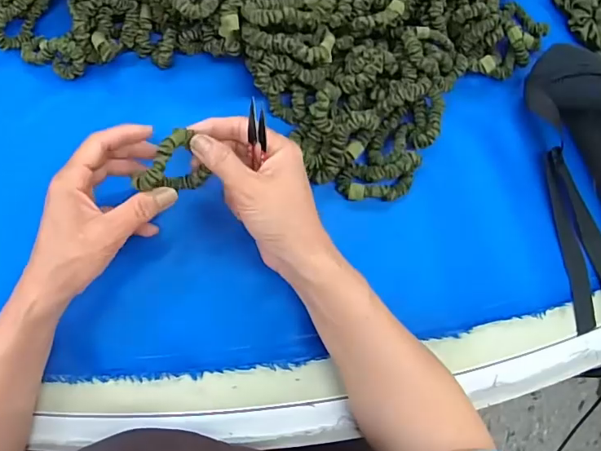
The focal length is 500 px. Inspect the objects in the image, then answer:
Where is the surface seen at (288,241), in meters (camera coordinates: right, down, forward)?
(-0.008, 0.010, 0.344)

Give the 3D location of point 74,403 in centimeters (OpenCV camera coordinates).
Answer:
(-17.5, 15.4, 36.9)

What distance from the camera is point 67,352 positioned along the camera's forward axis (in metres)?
0.376

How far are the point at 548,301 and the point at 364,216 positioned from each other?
8.63 inches

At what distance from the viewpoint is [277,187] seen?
343mm

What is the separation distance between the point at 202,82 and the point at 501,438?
50.99 inches

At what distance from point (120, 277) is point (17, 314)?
110 millimetres

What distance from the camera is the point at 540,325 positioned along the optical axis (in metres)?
0.450

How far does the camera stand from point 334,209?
447 mm

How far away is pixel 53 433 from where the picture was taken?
0.361 metres

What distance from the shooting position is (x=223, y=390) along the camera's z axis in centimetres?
39.6

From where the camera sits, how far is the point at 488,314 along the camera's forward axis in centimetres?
44.7

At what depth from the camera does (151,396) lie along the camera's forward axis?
0.383 metres

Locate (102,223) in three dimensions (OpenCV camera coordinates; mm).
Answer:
(-131, 0, 317)

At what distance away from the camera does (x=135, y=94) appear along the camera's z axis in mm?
430

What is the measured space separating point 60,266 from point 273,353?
189 millimetres

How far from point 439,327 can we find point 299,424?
0.147 metres
